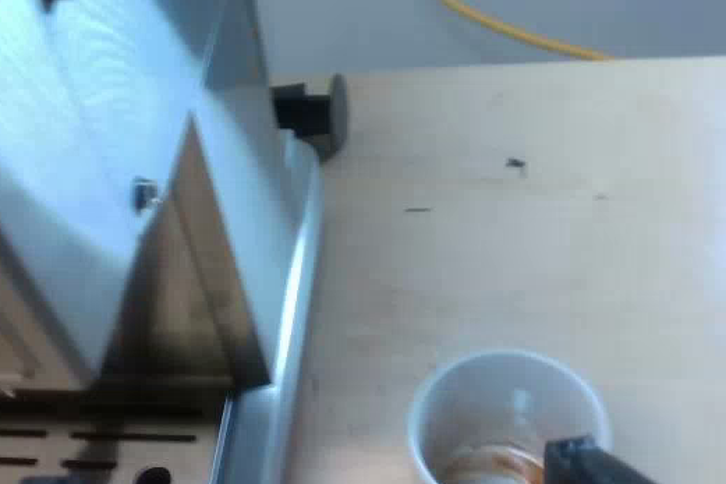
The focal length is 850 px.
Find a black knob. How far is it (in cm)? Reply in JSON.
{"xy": [311, 109], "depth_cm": 58.3}
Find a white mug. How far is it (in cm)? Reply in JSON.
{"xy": [489, 396], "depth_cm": 40.1}
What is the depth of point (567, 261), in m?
0.517
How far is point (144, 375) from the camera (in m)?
0.441
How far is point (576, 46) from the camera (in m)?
1.022
